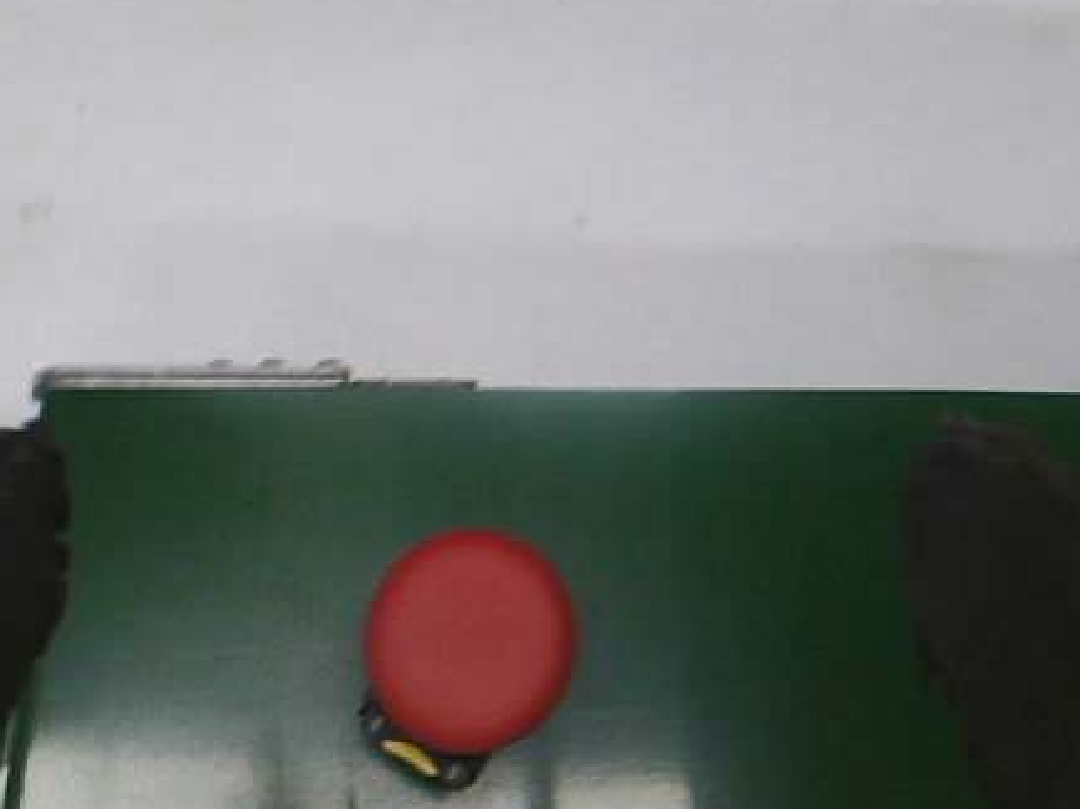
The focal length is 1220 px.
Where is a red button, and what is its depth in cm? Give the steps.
Pixel: (472, 641)
Edge pixels: (368, 641), (577, 641)
Span in pixels = 577 − 368 = 209 px
Actual span ≈ 4.1 cm
Distance from the camera = focal length × actual span ÷ span in pixels = 1220 × 4.1 ÷ 209 = 23.9 cm
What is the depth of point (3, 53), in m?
0.43
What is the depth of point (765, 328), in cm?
39.9
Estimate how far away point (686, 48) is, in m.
0.45
